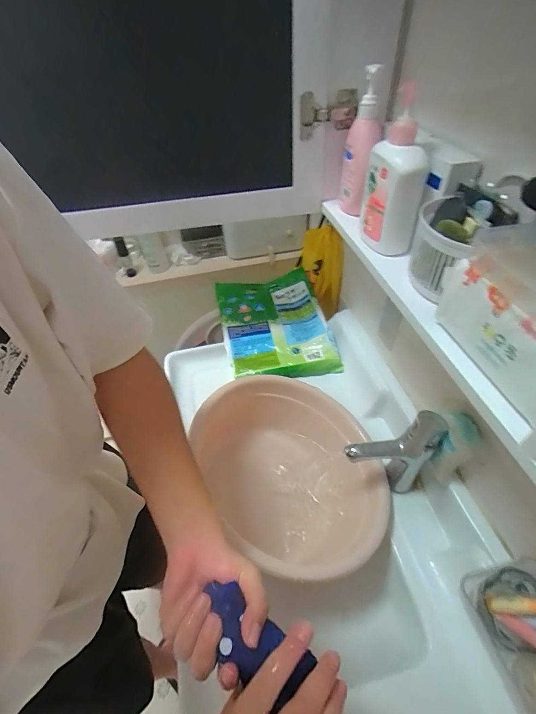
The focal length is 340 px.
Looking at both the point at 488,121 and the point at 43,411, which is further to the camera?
the point at 488,121

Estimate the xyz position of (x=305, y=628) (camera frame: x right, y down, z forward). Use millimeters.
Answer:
(31, 230, 285)

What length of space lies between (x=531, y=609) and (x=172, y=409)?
18.10 inches

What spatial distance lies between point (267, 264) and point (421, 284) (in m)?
0.691

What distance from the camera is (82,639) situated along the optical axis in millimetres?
455

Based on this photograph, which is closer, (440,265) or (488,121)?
(440,265)

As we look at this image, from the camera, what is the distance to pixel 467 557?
50.9cm

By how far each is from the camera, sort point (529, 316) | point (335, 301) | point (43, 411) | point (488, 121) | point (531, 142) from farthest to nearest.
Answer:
1. point (335, 301)
2. point (531, 142)
3. point (488, 121)
4. point (43, 411)
5. point (529, 316)

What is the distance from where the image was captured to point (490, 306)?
0.982ft

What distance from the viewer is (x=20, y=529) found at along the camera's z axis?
0.277m

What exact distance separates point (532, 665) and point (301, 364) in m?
0.561

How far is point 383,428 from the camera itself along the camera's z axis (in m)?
0.699

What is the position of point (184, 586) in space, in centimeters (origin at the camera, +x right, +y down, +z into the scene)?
(-8.2, 22.6, 33.3)

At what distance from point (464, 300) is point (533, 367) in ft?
0.295

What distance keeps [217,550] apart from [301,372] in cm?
48.1

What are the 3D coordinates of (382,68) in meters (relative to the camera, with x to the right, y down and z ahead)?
(0.144, -0.362, 0.424)

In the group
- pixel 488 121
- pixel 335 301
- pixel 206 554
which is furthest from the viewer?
pixel 335 301

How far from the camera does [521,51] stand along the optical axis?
0.899ft

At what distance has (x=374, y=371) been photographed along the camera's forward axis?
0.737m

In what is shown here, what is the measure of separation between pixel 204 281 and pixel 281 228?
0.908ft

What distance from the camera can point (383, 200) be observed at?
43.3cm

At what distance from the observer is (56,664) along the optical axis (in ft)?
1.417

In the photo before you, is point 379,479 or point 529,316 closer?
point 529,316
